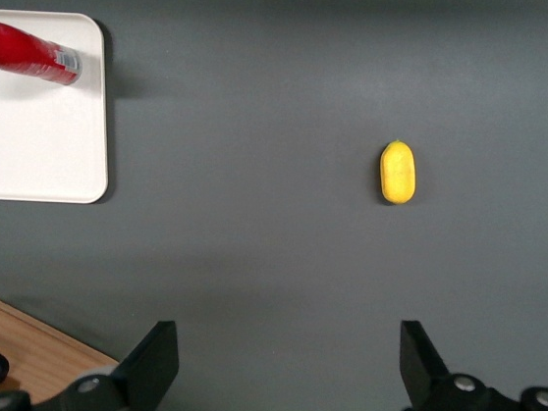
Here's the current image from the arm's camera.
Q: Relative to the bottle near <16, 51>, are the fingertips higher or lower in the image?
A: In the image, the fingertips appear lower than the bottle near <16, 51>.
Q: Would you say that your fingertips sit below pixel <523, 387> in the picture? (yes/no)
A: No.
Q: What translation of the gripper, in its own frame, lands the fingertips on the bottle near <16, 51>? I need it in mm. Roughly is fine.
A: Move 305 millimetres left, 178 millimetres up and 271 millimetres forward.
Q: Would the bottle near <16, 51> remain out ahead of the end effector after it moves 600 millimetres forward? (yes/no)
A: No
